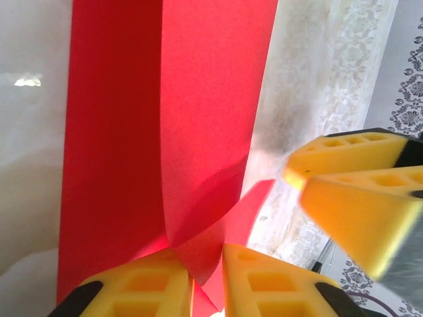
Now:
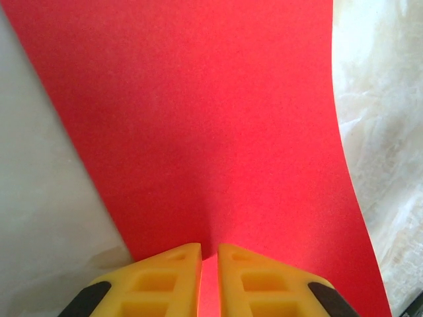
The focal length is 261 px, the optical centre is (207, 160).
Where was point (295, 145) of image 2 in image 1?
[180, 104]
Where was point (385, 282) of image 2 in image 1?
[287, 257]
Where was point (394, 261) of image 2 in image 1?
[293, 238]
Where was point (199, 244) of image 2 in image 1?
moved
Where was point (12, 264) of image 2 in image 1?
out of view
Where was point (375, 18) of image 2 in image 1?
out of view
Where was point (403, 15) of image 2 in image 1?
out of view
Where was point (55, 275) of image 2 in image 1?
out of view
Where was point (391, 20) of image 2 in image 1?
out of view
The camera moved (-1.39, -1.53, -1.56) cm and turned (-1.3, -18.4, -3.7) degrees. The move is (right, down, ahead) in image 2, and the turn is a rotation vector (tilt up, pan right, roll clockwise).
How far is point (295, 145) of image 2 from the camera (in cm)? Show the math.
Same point in image 1: (180, 104)
Lens distortion: small
With the camera's turn undone = (180, 104) rotated by (1.3, 18.4, 3.7) degrees = (269, 98)
Shift in y = 98 - 145 = -47 px
Pixels from centre = 98 - 160 = -62 px
Depth = (focal length × move down - pixels from centre × move ahead) / shift = (261 × (-1.53) - (-62) × (-1.56)) / (-47) = (-399.33 - 96.72) / (-47) = -496.05 / (-47) = 10.6 cm
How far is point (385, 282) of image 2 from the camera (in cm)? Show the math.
Same point in image 1: (287, 257)
Lens distortion: small
With the camera's turn undone = (287, 257) rotated by (1.3, 18.4, 3.7) degrees = (383, 275)
Shift in y = 275 - 282 = -7 px, too small to triangulate
Estimated depth ≈ 26.4 cm
